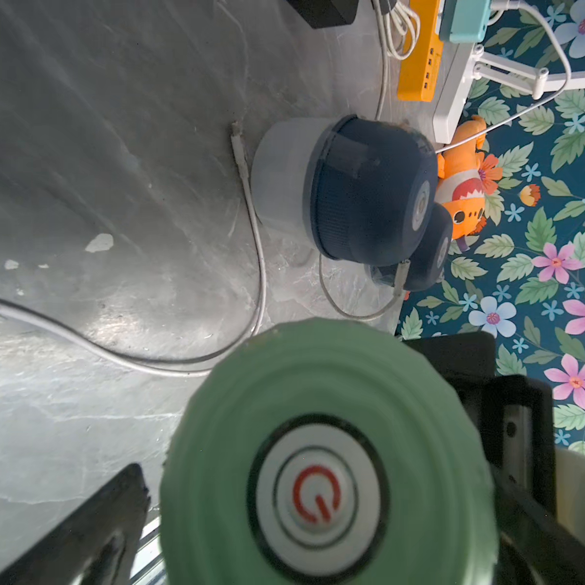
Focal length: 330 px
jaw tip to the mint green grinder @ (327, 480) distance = 26 mm
